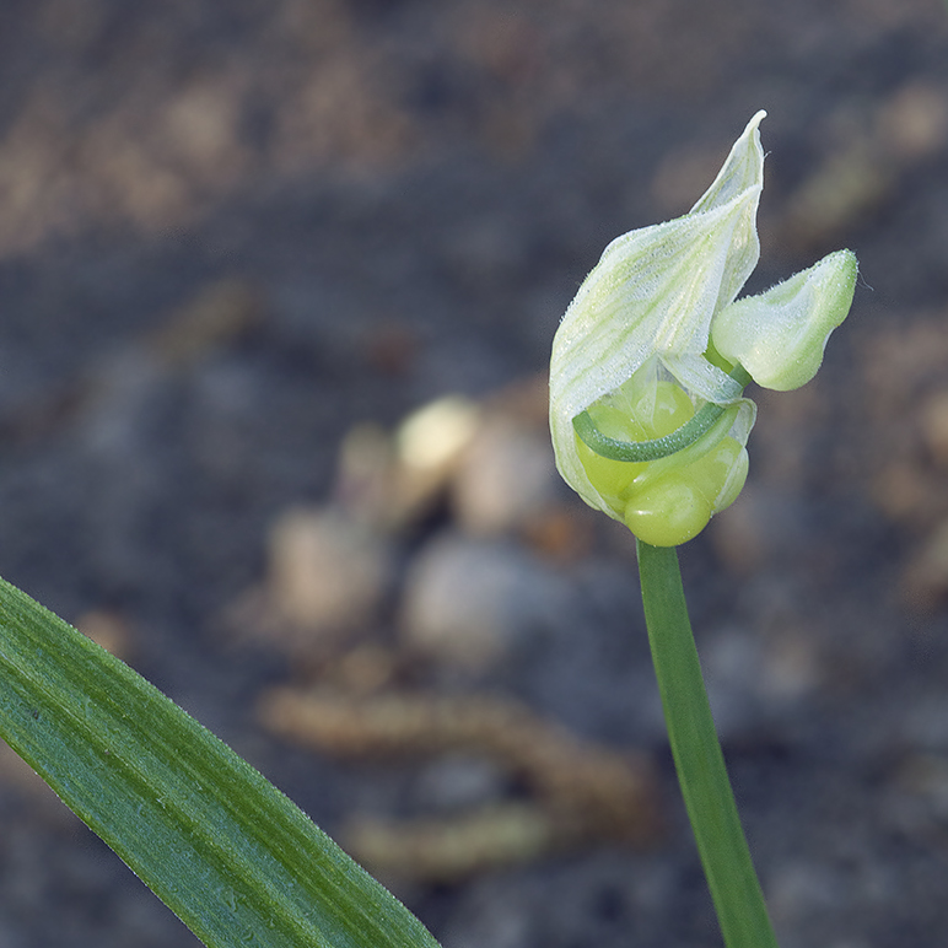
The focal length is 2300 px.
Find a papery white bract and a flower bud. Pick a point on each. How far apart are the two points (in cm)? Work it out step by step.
Papery white bract: pixel (682, 357), depth ≈ 10.9 cm
Flower bud: pixel (787, 322), depth ≈ 10.7 cm
Difference across the image ≈ 0.5 cm
Depth difference = 10.9 - 10.7 = 0.2 cm
Straight-line distance = √(difference across the image² + depth difference²) = √(0.5² + 0.2²) = 0.5 cm
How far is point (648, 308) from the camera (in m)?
0.109
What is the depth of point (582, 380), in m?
0.109
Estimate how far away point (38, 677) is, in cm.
11.3
